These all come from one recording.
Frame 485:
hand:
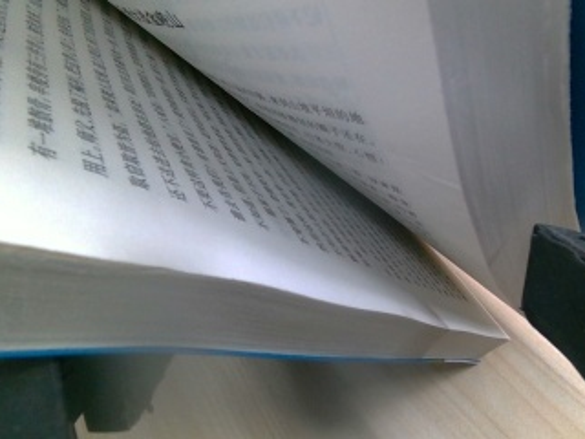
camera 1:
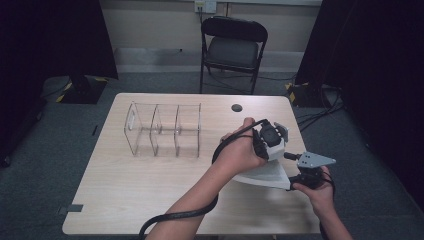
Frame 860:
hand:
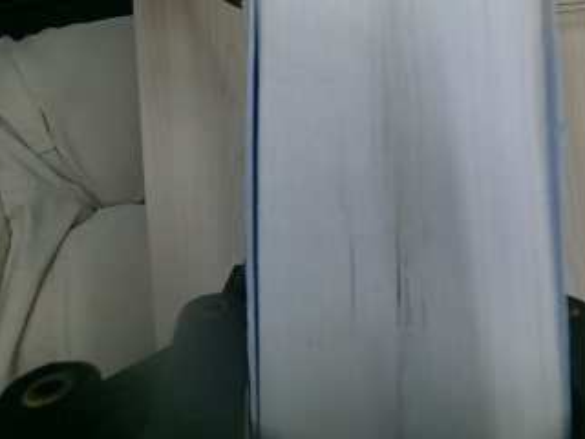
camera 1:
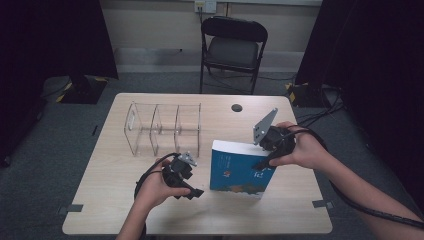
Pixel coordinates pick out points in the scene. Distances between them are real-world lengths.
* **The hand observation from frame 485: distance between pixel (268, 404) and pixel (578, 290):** 123 millimetres
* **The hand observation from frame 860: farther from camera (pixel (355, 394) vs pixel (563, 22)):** Pixel (563, 22)
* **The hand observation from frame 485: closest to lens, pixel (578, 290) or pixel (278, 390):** Pixel (578, 290)
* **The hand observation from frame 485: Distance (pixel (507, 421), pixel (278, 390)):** 95 millimetres
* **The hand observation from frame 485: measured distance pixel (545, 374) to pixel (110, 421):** 181 millimetres
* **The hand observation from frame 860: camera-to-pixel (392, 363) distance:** 62 millimetres
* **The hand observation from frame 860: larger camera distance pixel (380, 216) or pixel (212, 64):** Pixel (212, 64)
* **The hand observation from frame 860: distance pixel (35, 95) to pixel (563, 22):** 445 millimetres
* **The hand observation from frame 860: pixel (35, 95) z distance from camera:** 373 millimetres
